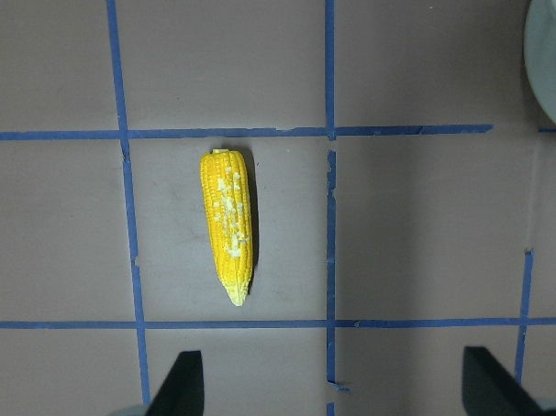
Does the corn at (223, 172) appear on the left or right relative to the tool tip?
Left.
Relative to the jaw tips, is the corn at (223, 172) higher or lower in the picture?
Higher.
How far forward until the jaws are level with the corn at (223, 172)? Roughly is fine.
30 cm.
